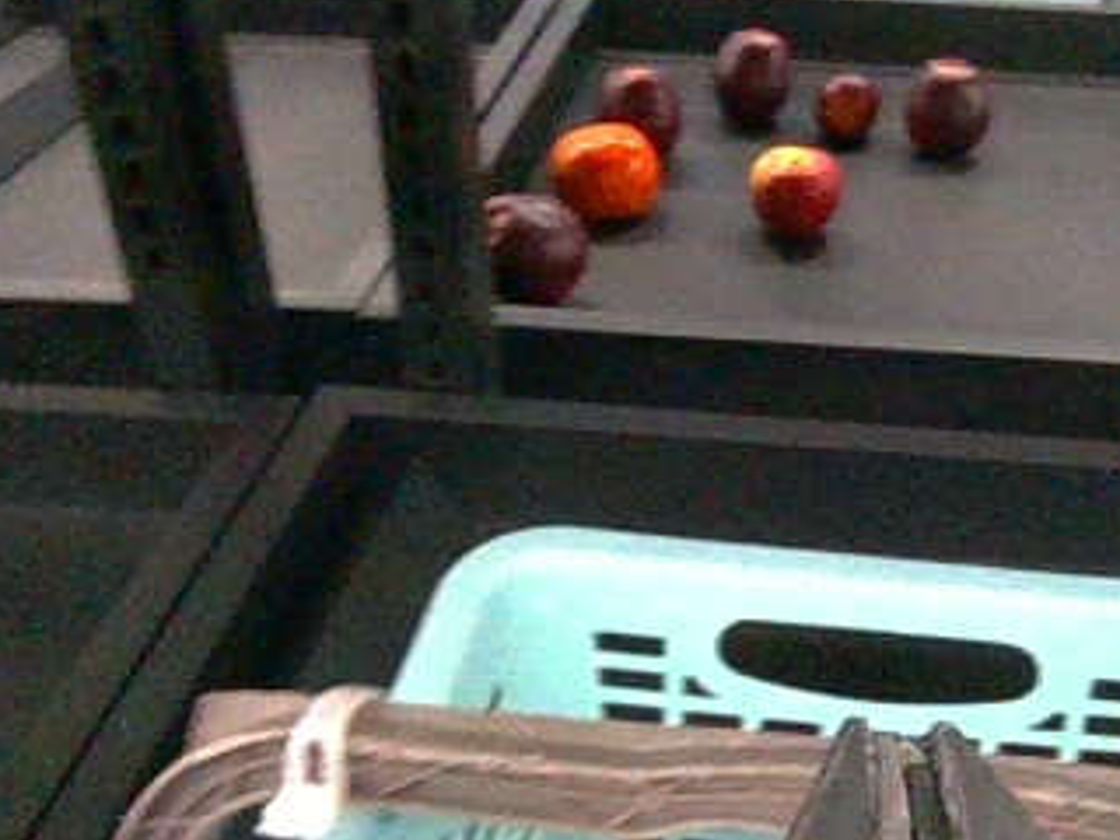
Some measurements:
Q1. Suppose the photo fades out column by column, beginning on the left. Is the apple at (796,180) gone before the middle of the picture?
A1. No

Q2. If an object at the centre and the apple were listed from left to right, would the apple be listed before or after the centre object?
A2. After

